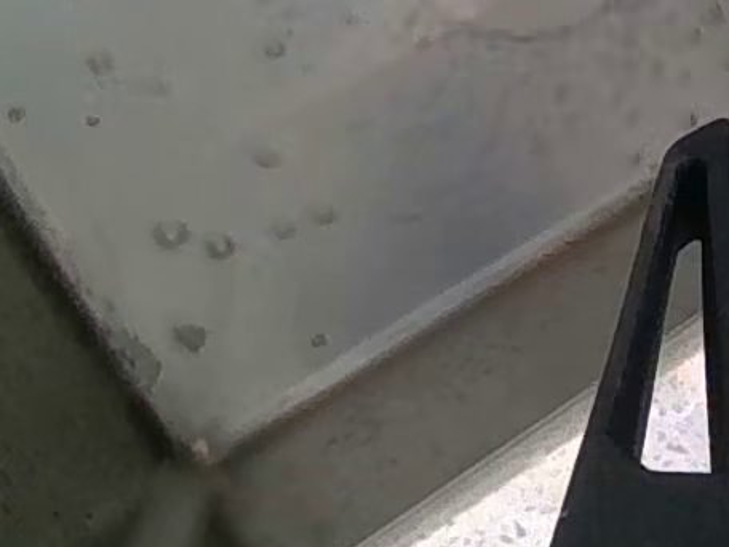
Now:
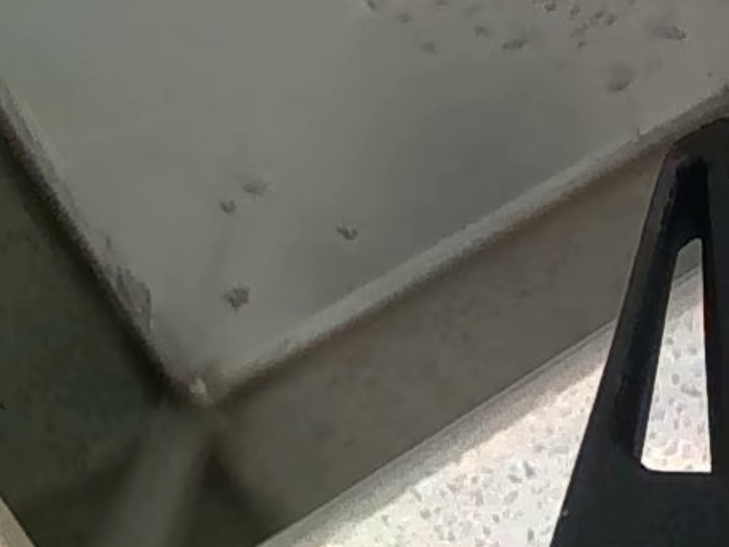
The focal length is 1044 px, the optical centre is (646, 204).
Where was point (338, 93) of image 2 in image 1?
[332, 154]
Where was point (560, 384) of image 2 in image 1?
[549, 444]
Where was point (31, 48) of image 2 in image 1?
[32, 120]
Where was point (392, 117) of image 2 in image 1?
[385, 176]
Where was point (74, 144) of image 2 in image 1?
[75, 212]
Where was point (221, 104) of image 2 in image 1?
[218, 169]
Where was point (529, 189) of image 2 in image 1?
[521, 243]
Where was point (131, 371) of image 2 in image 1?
[134, 434]
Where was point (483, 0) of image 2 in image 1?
[472, 60]
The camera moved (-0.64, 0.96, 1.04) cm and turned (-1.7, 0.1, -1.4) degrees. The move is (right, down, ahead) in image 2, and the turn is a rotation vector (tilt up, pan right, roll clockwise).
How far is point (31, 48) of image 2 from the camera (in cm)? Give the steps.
In image 1: (32, 120)
Lens distortion: too large to triangulate
Depth ≈ 43.8 cm
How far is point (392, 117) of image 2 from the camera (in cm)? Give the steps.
In image 1: (385, 176)
Lens distortion: small
Without the rotation = (385, 176) rotated by (1.7, -0.1, 1.4) degrees = (384, 139)
Disparity in y = 139 − 117 = 22 px
Pixels from centre = 139 − 204 = -65 px
Depth = (focal length × move down − pixels from centre × move ahead) / disparity = (1044 × 0.96 − (-65) × 1.04) / 22 = (1002.24 − (-67.6)) / 22 = 1069.84 / 22 = 48.6 cm
